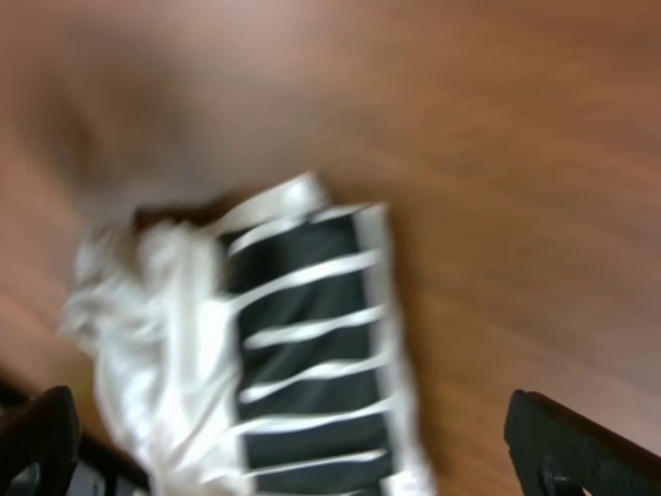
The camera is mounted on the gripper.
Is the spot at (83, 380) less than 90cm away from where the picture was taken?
Yes.

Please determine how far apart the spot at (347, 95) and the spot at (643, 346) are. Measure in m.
~0.184m

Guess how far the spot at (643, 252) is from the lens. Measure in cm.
20.5cm, roughly.

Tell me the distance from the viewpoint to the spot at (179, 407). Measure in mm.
About 238mm.

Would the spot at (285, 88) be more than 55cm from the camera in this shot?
No.

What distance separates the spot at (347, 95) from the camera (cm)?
22.3cm from the camera.

